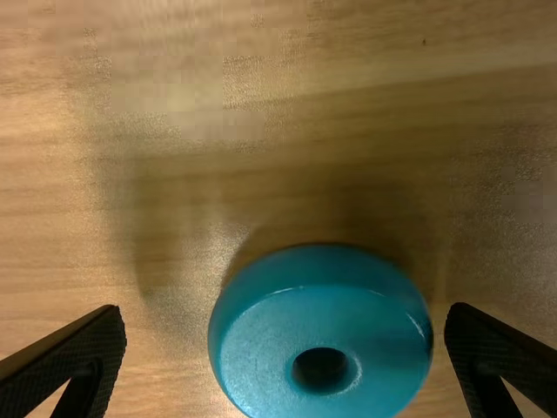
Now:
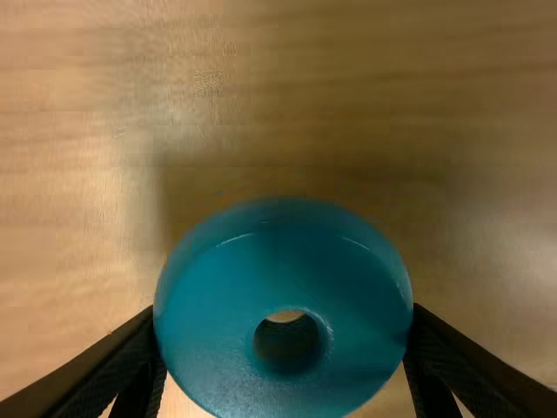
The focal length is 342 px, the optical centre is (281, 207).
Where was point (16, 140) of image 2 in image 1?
[112, 264]
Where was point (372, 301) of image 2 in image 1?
moved
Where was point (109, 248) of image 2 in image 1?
[183, 348]
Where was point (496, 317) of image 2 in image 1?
out of view
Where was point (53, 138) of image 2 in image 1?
[142, 264]
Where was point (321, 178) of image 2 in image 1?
hidden
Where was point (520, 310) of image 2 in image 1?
out of view
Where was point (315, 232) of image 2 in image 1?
moved
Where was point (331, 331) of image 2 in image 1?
moved
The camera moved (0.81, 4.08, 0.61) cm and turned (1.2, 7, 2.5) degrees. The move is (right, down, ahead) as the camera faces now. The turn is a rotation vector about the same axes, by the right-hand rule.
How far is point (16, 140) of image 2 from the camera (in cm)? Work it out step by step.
Same point in image 1: (112, 264)
Lens distortion: small
With the camera's turn undone = (112, 264) rotated by (-1.2, -7, -2.5) degrees = (59, 285)
Disparity in y = 285 − 140 = 145 px
Pixels from centre = 285 − 207 = 78 px
Depth = (focal length × move down − pixels from centre × move ahead) ÷ disparity = (342 × 4.08 − 78 × 0.61) ÷ 145 = (1395.36 − 47.58) ÷ 145 = 1347.78 ÷ 145 = 9.3 cm
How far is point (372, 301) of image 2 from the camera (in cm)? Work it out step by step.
Same point in image 1: it moved, so can't triangulate
Depth ≈ 7.3 cm
